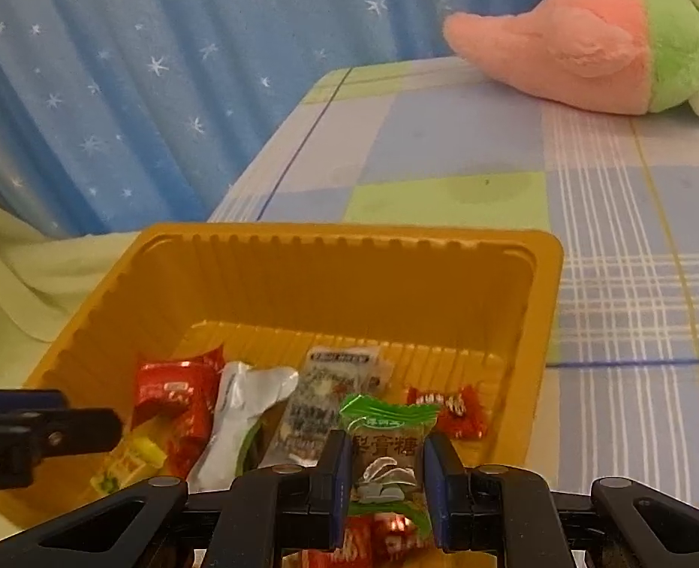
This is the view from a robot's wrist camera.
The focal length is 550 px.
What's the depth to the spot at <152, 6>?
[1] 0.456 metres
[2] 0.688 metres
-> 2
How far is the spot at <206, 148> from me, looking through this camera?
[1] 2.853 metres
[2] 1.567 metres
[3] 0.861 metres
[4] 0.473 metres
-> 3
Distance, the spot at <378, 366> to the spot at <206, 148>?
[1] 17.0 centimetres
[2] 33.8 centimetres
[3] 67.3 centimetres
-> 3
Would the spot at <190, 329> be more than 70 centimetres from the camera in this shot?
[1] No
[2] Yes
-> 1
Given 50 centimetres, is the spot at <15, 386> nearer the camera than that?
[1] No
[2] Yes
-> 1
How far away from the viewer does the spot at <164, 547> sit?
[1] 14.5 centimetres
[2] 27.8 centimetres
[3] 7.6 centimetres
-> 3
